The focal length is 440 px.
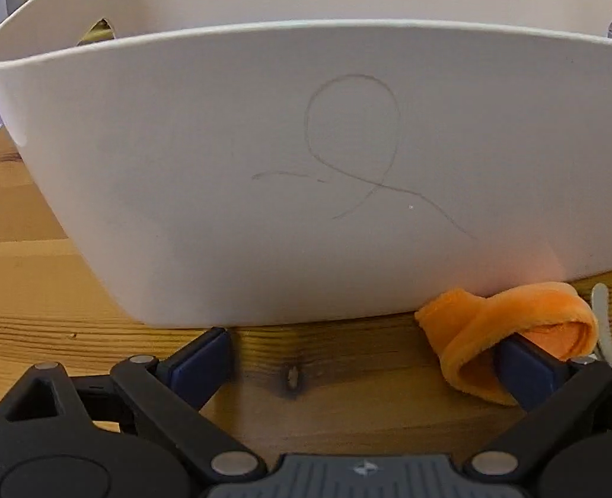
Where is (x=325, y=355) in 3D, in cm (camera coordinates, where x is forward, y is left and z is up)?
(16.4, -0.7, -4.0)

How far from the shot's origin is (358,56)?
74 mm

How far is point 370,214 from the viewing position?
11.0 cm

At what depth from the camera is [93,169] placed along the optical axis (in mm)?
95

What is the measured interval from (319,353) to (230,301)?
0.04 m

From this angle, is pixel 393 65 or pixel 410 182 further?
pixel 410 182

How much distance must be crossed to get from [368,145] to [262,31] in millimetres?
34

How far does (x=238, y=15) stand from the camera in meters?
0.25

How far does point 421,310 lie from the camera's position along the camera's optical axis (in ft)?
0.50

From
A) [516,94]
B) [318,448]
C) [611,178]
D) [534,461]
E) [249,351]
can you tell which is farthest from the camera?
[249,351]

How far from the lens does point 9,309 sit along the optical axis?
7.25 inches

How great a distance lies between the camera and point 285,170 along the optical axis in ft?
0.32

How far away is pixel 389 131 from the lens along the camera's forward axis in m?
0.09

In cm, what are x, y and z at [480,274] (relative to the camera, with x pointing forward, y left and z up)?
(14.0, -5.8, -0.9)

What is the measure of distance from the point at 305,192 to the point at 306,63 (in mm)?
34

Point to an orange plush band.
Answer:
(507, 322)

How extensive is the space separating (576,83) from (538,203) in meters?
0.04

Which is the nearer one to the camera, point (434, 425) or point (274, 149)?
point (274, 149)
